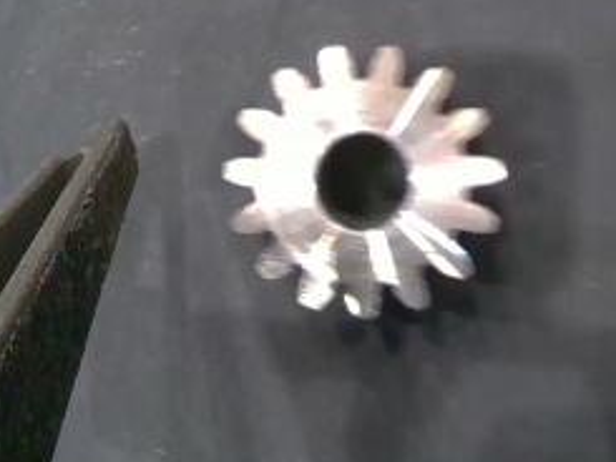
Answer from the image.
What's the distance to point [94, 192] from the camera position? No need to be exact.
From where the picture was taken, point [94, 192] is about 11 centimetres away.

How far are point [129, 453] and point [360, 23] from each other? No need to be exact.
From point [129, 453] to point [360, 23] it is 9 centimetres.

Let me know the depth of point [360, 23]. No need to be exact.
Point [360, 23] is at a depth of 15 centimetres.

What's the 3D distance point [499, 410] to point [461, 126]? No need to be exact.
Between point [499, 410] and point [461, 126], the distance is 6 centimetres.

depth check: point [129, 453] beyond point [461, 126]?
Yes

